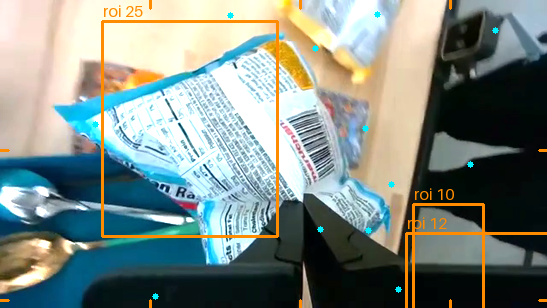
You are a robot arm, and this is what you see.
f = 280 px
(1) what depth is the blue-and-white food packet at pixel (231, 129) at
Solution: approx. 104 mm
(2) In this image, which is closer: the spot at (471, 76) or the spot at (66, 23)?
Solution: the spot at (66, 23)
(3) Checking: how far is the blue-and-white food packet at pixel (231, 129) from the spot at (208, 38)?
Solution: approx. 186 mm
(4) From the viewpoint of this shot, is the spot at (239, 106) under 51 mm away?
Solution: nope
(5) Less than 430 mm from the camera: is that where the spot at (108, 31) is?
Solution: yep
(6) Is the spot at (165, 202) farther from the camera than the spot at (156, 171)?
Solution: yep
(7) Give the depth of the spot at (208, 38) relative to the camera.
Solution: approx. 255 mm
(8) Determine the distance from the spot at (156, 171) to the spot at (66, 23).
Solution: approx. 204 mm
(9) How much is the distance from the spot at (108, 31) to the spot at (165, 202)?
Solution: approx. 154 mm
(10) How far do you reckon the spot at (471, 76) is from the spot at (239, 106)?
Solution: approx. 305 mm
